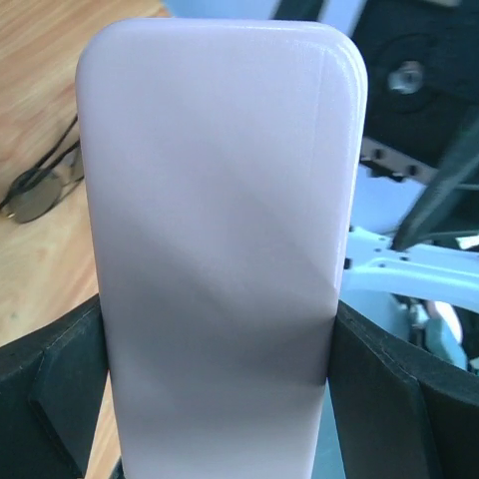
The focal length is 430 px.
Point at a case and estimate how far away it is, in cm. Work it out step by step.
Position in the image: (220, 200)
Opposite edges: (95, 248), (345, 248)
Size in pixels = 345 - 95 = 250 px
True size ≈ 6.6 cm
Distance = focal length × true size / size in pixels = 430 × 6.6 / 250 = 11.4 cm
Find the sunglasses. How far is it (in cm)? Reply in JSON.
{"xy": [36, 190], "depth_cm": 39.8}
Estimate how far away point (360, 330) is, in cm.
10.7
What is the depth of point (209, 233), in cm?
11.1
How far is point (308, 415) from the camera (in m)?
0.128
